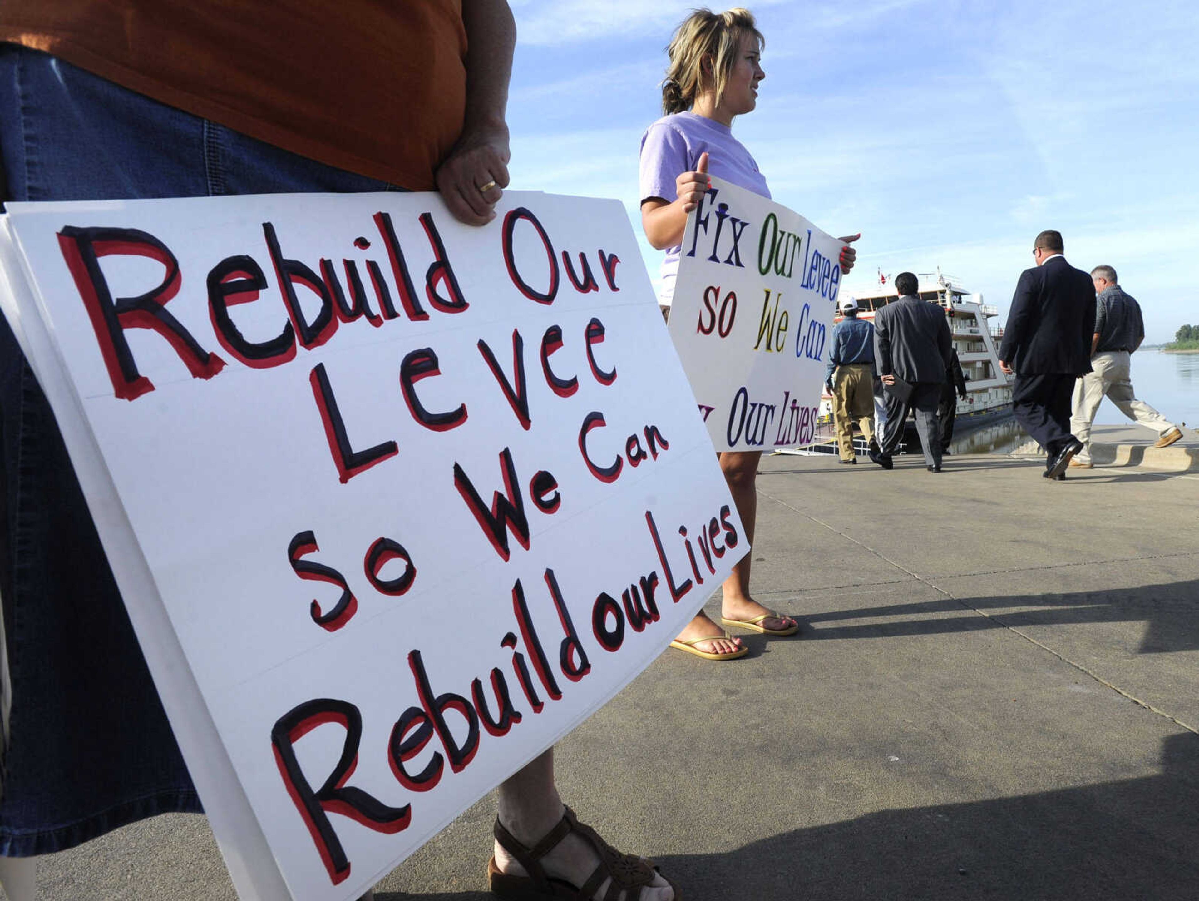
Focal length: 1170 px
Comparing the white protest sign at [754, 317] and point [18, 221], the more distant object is the white protest sign at [754, 317].
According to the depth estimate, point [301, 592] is 1.62 m from the camera.
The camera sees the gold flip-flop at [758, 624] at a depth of 3.35 m.
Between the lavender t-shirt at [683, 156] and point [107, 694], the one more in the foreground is point [107, 694].
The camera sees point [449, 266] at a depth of 1.88 m.
